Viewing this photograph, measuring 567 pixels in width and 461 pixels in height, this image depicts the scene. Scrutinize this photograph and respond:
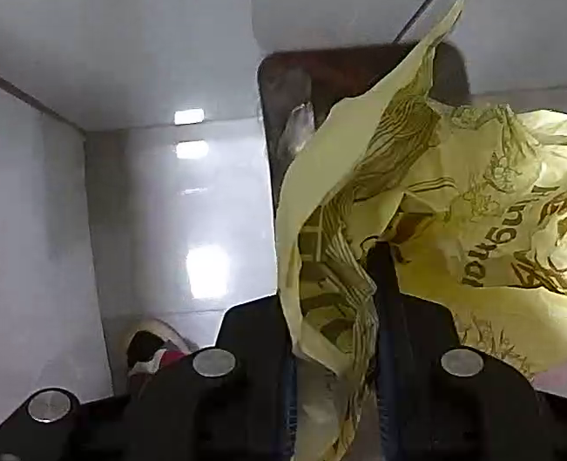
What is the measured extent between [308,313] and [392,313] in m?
0.015

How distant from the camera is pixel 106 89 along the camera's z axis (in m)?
0.507

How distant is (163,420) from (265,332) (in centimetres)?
2.4

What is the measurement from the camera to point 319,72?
0.452 metres

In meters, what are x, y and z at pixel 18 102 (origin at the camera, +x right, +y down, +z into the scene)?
(-0.265, -0.114, 0.474)

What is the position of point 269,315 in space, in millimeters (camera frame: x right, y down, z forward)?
(-3, 15, 92)

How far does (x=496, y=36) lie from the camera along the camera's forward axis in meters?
0.456

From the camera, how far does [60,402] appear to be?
0.075 m

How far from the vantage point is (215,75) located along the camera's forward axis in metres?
0.502

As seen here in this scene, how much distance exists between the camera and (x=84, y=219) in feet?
2.362

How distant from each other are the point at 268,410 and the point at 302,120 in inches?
15.67

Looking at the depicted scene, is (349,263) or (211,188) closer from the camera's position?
(349,263)

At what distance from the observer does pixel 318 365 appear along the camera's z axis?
0.087 metres

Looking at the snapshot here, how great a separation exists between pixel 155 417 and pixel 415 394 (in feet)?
0.123

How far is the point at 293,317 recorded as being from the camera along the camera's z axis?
0.271 feet

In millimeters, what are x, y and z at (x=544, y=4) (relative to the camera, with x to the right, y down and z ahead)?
(216, -180, 375)

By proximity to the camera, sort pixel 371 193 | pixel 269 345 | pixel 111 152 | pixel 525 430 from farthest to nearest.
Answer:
pixel 111 152 → pixel 371 193 → pixel 269 345 → pixel 525 430

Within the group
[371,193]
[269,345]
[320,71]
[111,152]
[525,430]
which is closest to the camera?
[525,430]

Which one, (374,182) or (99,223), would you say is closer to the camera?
(374,182)

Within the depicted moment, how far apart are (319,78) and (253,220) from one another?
0.349 metres

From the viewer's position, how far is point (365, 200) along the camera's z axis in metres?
0.107
